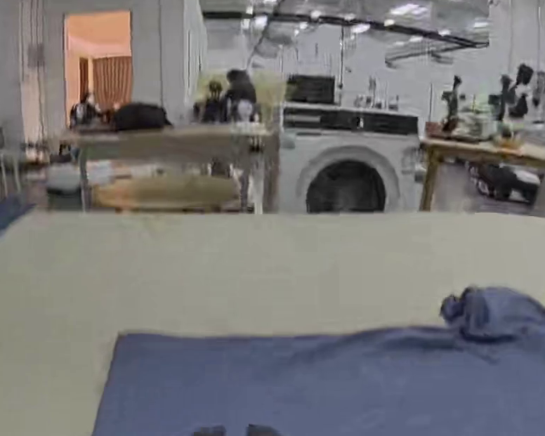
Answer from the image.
(1) Depth of the spot at (448, 144) minus depth of the spot at (409, 415) (inches)?
Solution: Around 52 inches
(2) How far off is the spot at (375, 223) from whoever took this picture (inches)?
Solution: Around 40 inches
(3) Which of these is closer to the viewer: the spot at (414, 156) or the spot at (544, 10)?
Solution: The spot at (414, 156)
(4) The spot at (359, 392) or the spot at (291, 326): which one is nearer the camera?
Solution: The spot at (359, 392)
(5) What distance is there between the spot at (291, 326) and the spot at (544, 10) (inches)?
Solution: Around 302 inches
